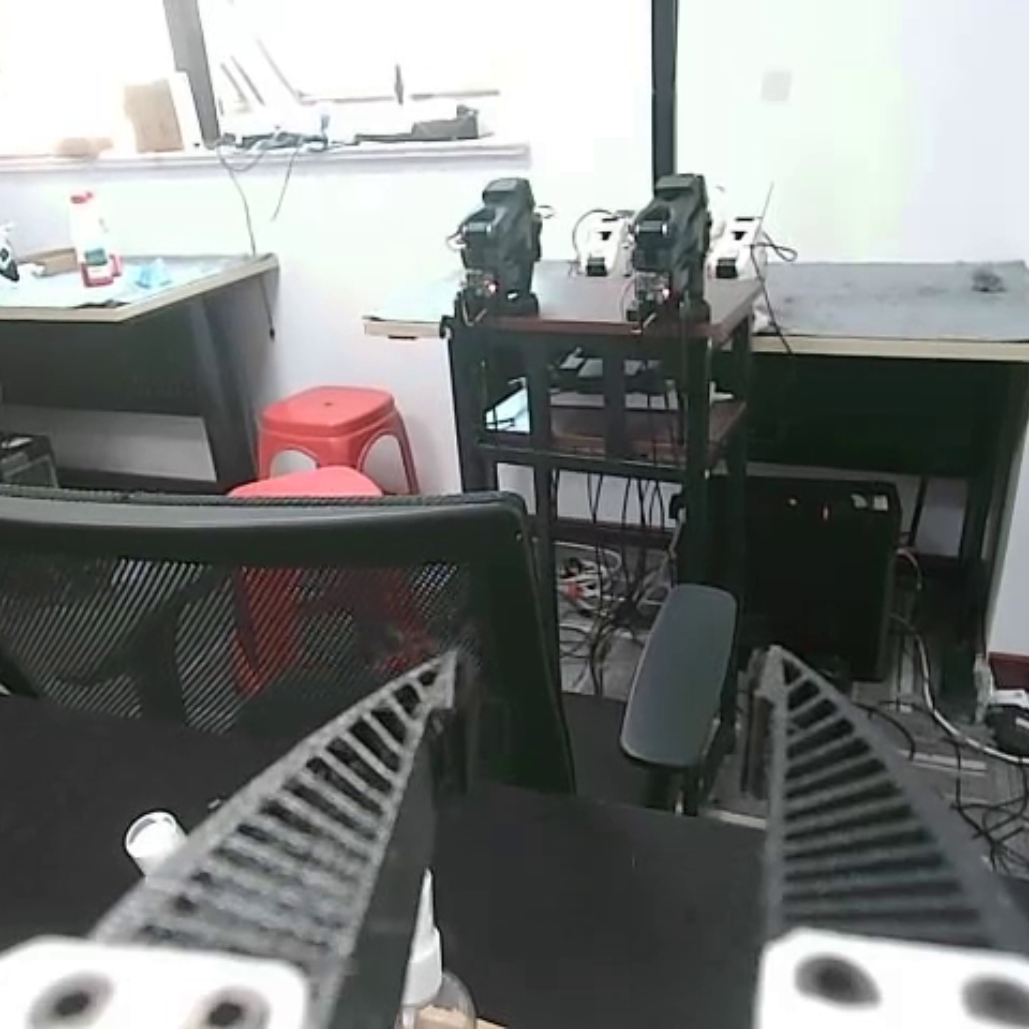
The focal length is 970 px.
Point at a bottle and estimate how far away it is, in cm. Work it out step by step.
Location: (99, 262)
Edge pixels: (81, 192), (104, 283)
Apparent size = √((104 − 81)² + (283 − 192)²) = 94 px
Actual size ≈ 17.5 cm
Distance = focal length × actual size / apparent size = 970 × 17.5 / 94 = 180.6 cm
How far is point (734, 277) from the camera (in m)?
1.370
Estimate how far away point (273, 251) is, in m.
2.165
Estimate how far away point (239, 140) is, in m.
2.126
